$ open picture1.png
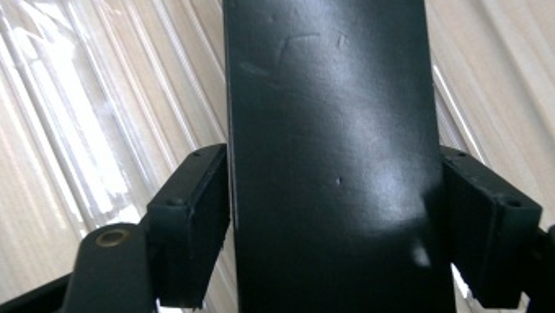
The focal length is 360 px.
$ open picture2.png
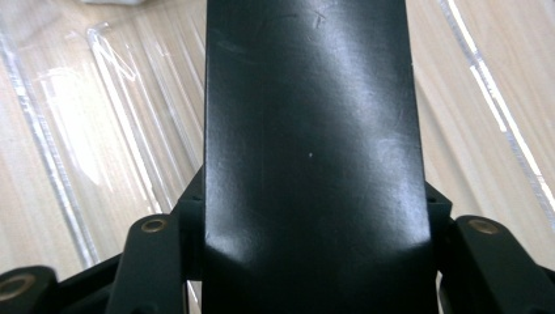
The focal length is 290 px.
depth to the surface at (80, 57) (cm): 17.0
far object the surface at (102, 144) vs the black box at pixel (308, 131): surface at (102, 144)
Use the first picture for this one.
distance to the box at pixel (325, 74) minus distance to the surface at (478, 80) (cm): -6.6
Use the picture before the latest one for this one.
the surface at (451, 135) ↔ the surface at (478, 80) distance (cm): 2.8
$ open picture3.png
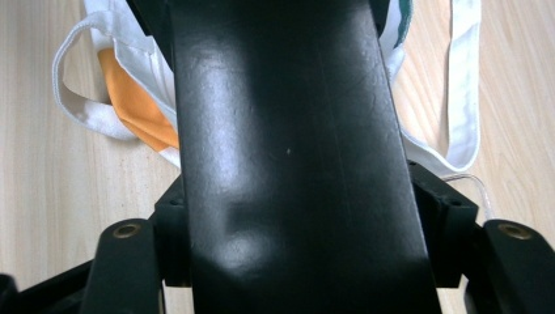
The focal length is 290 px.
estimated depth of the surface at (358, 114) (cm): 6.5
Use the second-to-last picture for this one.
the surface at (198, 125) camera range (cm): 17.1
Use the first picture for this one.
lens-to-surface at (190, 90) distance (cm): 14.0
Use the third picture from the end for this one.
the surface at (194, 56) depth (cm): 14.1
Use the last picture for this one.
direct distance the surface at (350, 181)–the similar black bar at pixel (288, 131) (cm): 1.7
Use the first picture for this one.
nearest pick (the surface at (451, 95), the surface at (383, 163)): surface at (383, 163)
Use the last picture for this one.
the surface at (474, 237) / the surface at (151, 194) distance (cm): 20.7
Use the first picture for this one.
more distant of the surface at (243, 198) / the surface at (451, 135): surface at (451, 135)
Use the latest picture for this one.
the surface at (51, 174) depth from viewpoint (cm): 21.3
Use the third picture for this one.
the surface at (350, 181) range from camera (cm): 6.2
